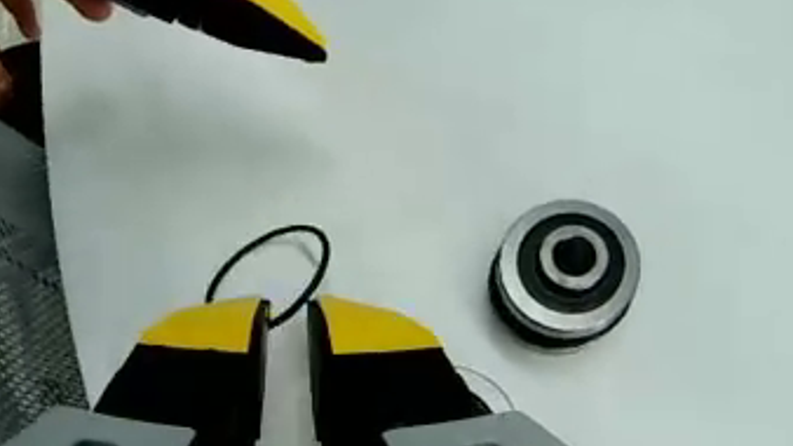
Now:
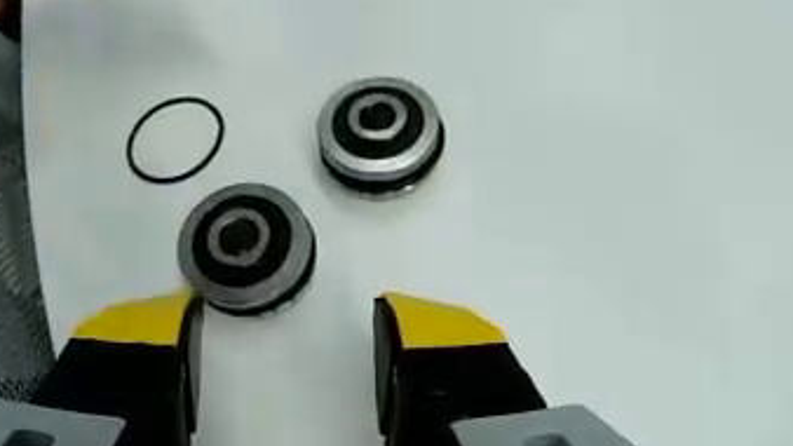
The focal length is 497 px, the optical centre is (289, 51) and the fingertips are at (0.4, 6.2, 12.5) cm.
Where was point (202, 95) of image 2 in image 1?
[296, 213]
